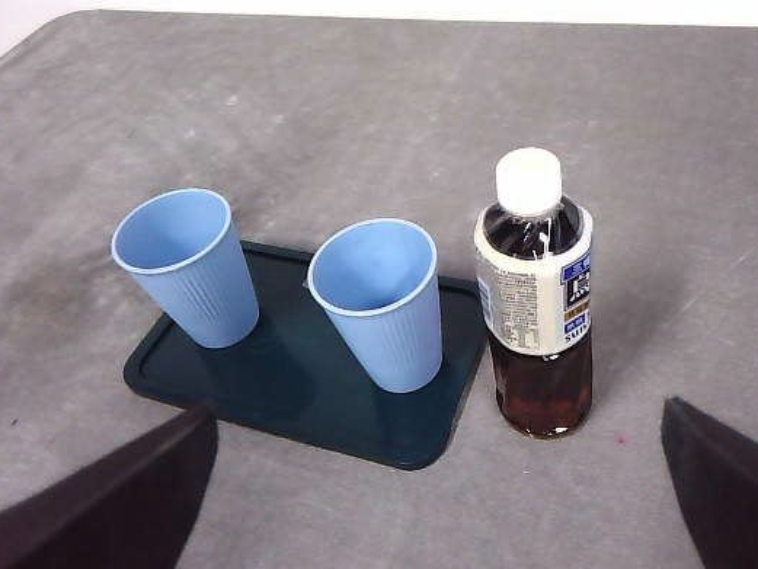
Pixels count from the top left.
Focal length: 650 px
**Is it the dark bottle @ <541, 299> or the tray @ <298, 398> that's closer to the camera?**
The closer one is the dark bottle.

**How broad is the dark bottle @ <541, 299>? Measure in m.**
About 0.06 meters across.

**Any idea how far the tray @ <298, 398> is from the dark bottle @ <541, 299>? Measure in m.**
Estimated: 0.23 meters.

